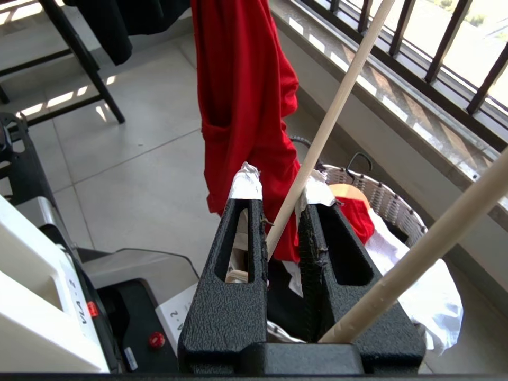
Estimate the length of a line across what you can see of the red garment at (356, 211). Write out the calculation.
True span ≈ 8.1 cm
Edge pixels: (348, 198), (371, 235)
Span in the image = √((371 − 348)² + (235 − 198)²) = 44 px
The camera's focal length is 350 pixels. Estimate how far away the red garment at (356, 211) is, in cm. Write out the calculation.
Depth = focal length × true span / span in the image = 350 × 8.1 / 44 = 64.4 cm
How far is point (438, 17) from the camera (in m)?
0.786
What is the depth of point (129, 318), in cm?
66.4
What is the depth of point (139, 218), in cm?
108.3
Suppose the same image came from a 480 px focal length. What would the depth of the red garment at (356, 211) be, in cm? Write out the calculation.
Depth = focal length × true span / span in the image = 480 × 8.1 / 44 = 88.4 cm
